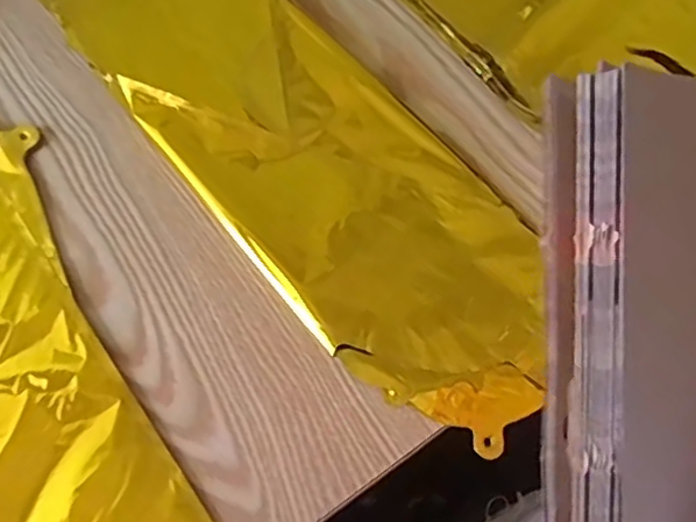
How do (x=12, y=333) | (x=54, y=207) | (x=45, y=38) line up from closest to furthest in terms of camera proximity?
(x=12, y=333)
(x=54, y=207)
(x=45, y=38)

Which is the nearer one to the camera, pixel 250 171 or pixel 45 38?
pixel 250 171

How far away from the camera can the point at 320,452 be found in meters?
0.344

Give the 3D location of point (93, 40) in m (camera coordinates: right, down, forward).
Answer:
(-0.162, -0.139, 0.462)

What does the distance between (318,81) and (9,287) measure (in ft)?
0.694

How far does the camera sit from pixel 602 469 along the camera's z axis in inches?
7.14

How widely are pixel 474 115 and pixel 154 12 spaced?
8.60 inches

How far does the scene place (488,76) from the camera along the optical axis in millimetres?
448

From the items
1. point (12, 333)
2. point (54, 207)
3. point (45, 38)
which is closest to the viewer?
point (12, 333)

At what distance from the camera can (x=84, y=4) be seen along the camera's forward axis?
1.552ft

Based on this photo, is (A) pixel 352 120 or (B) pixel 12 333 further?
(A) pixel 352 120

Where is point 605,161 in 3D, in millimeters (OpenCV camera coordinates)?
(64, -25, 175)

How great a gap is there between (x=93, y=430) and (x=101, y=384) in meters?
0.025

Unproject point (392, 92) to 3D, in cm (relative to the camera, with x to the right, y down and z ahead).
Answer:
(2.8, -10.1, 43.3)

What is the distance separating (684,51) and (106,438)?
0.421 metres

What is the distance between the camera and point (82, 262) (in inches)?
15.42

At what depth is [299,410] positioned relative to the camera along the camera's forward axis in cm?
35.4

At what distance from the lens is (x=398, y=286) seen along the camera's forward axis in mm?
381

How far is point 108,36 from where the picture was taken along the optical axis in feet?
1.519

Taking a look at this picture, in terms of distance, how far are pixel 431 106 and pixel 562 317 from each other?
0.915 ft

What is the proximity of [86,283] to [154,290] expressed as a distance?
0.121 feet

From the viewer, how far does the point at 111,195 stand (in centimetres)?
41.1
